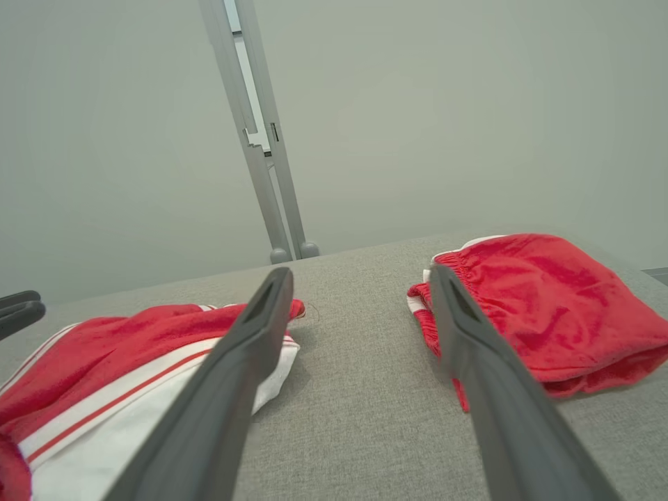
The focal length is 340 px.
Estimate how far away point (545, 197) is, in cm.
75.5
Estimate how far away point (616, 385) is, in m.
0.22
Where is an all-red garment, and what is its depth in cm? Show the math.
Position in the image: (529, 313)
Endpoints: (506, 236), (634, 382)
Apparent span = sqrt((634 - 506)^2 + (382 - 236)^2) = 194 px
Physical span: about 14.6 cm
Distance = focal length * physical span / apparent span = 340 * 14.6 / 194 = 25.6 cm
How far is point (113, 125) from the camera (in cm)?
62.5
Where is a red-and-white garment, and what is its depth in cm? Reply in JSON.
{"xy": [112, 376], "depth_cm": 20.4}
